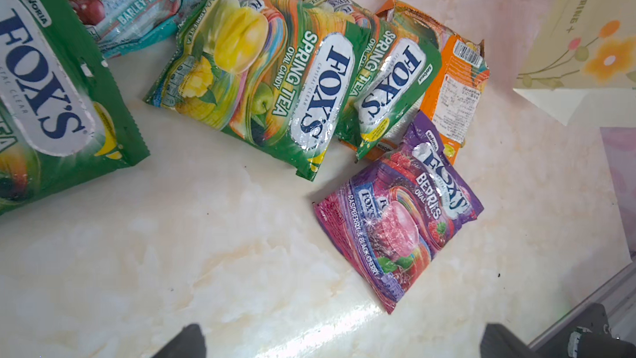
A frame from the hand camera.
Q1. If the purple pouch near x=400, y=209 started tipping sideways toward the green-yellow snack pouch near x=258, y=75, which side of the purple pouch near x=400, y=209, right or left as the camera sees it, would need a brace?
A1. Left

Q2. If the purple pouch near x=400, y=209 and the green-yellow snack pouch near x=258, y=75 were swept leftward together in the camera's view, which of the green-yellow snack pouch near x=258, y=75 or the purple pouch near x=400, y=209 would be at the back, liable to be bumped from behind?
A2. The purple pouch

